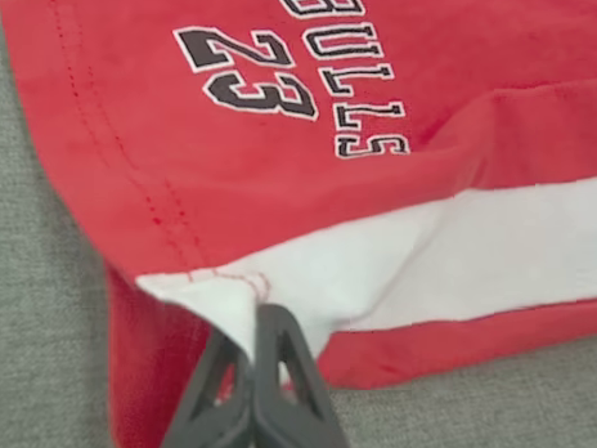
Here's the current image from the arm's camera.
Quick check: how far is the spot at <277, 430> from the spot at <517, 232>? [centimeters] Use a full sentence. The spot at <277, 430> and the spot at <517, 232> are 11.0 cm apart.
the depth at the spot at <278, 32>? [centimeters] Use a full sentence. Along the camera's viewing axis, the spot at <278, 32> is 17.9 cm out.
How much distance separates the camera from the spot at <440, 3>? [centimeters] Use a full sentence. The z-distance from the camera to the spot at <440, 3> is 19.6 cm.
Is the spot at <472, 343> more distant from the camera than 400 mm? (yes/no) No.
